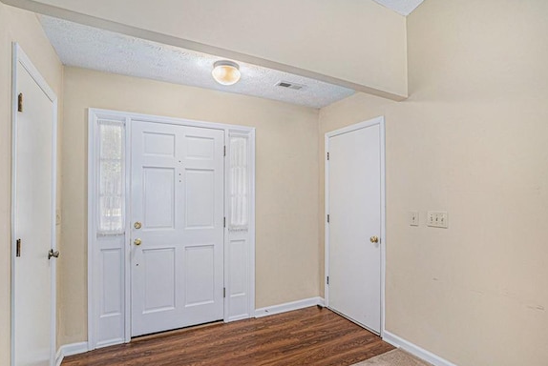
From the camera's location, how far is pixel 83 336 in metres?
2.50

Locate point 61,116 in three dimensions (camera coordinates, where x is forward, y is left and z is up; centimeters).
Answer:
(248, 180, 56)

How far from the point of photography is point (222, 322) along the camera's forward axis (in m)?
3.06

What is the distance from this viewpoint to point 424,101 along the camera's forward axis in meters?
2.37

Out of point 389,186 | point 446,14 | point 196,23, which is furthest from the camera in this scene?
point 389,186

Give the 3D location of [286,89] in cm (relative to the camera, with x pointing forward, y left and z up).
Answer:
(311, -14, 101)

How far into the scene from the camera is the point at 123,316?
265 centimetres

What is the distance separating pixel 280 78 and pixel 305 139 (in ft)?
3.35

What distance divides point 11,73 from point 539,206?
2.98 meters

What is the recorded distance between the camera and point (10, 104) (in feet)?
4.74

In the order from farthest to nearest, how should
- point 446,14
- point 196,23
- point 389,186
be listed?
point 389,186 → point 446,14 → point 196,23

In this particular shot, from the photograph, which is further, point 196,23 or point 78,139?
point 78,139

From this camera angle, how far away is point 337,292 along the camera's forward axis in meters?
3.35

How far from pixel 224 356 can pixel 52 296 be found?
4.63 feet

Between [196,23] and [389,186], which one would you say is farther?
[389,186]

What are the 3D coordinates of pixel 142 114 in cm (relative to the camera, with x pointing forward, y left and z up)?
(280, 126, 66)

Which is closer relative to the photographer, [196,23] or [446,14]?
[196,23]

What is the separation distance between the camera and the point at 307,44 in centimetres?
198

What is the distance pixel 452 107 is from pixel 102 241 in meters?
3.14

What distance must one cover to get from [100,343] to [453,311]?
9.71ft

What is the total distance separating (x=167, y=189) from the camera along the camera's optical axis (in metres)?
2.90

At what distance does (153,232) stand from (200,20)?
1982 mm

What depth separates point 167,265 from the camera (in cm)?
287
